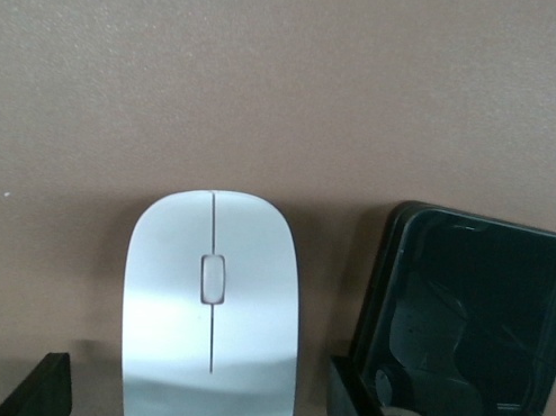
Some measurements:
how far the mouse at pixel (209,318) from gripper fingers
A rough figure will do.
3 cm
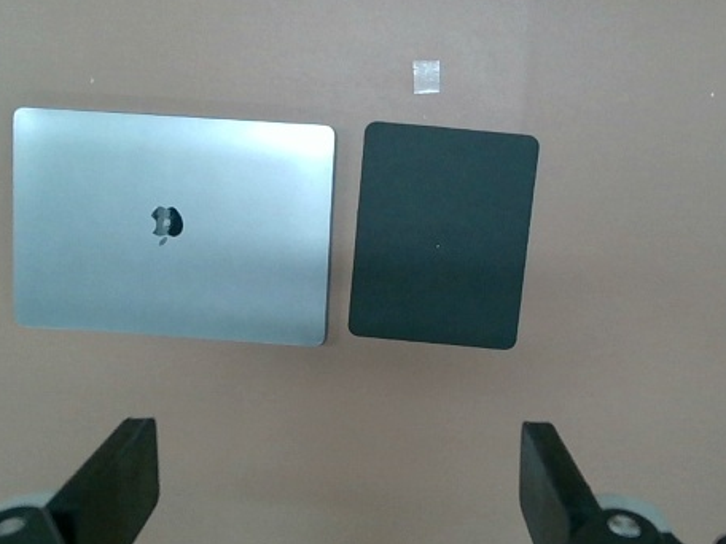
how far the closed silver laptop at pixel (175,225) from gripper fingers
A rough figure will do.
45 cm
